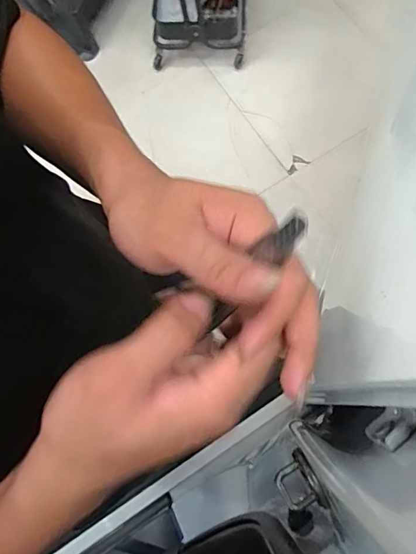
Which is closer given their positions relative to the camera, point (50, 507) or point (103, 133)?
point (50, 507)

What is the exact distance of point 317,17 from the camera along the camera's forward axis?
6.369 ft

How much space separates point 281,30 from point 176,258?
6.055 ft

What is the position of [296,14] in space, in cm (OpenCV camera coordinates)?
(41.3, -123.0, 197.7)

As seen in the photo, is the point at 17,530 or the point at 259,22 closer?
the point at 17,530

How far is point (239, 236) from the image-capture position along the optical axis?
0.228 m

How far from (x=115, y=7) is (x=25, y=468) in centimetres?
225.3

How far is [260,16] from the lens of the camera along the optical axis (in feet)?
6.517

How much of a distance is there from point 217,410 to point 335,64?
183.0cm

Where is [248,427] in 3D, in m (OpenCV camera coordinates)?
(0.081, 0.280, 0.908)

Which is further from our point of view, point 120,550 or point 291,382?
point 120,550

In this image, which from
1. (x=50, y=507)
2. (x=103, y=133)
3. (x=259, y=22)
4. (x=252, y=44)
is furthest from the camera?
(x=259, y=22)

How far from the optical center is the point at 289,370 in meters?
0.236

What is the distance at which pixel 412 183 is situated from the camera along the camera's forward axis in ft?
5.734

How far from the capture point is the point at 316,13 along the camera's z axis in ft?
6.318

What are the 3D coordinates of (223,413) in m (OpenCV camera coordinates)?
(0.009, 0.064, 0.231)

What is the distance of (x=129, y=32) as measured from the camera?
6.716 feet

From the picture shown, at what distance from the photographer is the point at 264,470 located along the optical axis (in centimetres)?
72.0

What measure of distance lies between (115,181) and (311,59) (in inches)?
68.83

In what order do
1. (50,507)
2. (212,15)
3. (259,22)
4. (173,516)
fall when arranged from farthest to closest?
(259,22) > (212,15) > (173,516) > (50,507)

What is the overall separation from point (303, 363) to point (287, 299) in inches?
1.41

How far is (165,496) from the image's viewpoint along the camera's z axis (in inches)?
35.10

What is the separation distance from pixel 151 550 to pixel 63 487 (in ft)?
2.319
